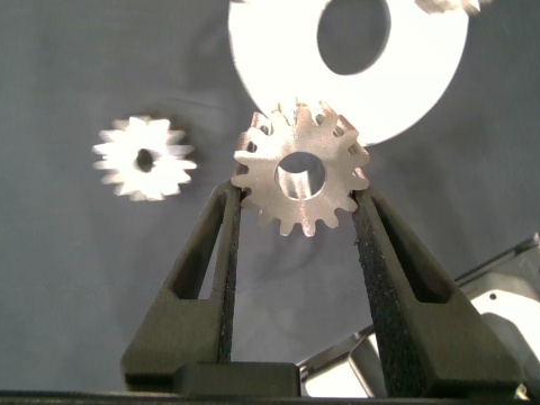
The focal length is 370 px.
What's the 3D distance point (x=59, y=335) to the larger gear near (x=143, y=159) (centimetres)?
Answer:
16.9 centimetres
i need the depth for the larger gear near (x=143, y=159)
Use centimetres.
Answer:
20.9 centimetres
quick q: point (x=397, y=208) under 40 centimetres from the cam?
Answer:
Yes
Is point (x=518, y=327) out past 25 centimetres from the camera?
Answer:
Yes
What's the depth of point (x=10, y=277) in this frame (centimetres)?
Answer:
25.3 centimetres
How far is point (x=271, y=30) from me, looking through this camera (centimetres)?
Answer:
20.9 centimetres
